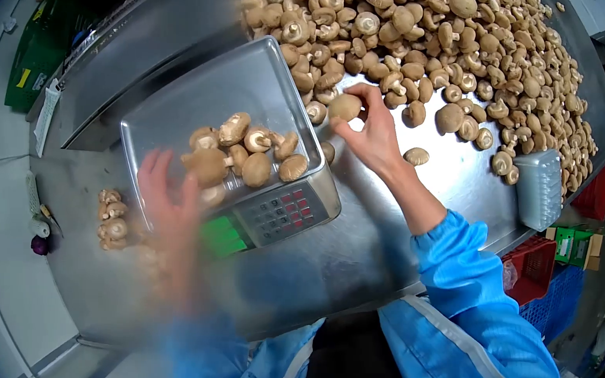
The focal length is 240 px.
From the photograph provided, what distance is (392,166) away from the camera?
0.300m

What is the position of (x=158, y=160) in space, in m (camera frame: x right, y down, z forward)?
(-0.179, -0.036, 0.259)

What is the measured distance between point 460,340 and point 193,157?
383 mm

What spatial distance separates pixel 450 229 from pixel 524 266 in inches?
67.56

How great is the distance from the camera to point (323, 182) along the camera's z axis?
39.9 centimetres

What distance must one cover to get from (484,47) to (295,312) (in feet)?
2.380

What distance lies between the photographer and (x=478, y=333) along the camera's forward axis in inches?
6.79

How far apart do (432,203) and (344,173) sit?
194 millimetres

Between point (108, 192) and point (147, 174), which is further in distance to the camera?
point (108, 192)

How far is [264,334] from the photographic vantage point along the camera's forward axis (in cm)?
53.8

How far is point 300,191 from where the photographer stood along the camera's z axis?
1.291 ft

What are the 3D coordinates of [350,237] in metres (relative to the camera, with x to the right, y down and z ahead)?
(0.094, 0.096, 0.458)

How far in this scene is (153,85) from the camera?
35.0 centimetres

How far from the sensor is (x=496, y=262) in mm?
247

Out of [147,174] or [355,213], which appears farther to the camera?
[355,213]

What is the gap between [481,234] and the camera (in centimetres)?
25.7

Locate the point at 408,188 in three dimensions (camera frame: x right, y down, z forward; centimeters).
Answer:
(14.2, -0.1, 30.1)

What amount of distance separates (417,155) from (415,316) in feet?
0.928

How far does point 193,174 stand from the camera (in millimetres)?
281

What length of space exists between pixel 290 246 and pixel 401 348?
295 mm
